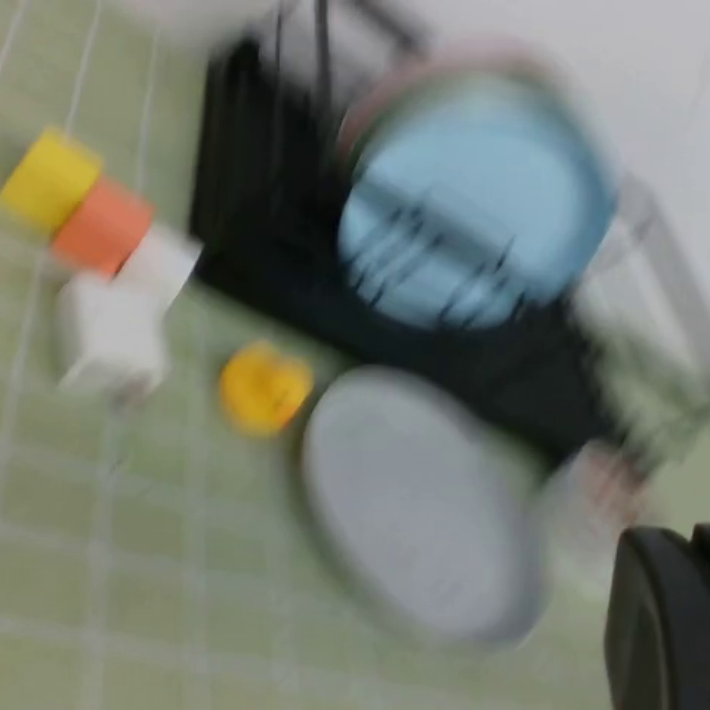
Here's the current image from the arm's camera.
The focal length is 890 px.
Down or up in the picture: which way must the yellow toy at column 266, row 385 go to end up at the plate at column 423, row 521? down
Estimate the width of the yellow toy at column 266, row 385: is it above 20 mm? Return a boolean. true
Which side of the image would the plate at column 423, row 521 move toward on its way to the yellow toy at column 266, row 385, the left or the right? left
